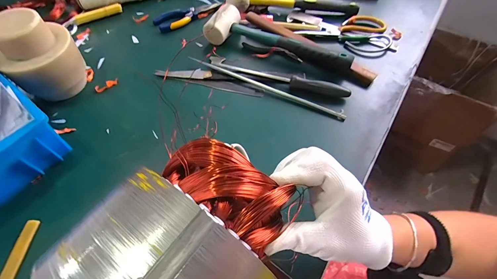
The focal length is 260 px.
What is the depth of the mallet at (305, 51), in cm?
49.3
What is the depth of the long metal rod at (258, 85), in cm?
45.8
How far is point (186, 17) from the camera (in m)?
0.56
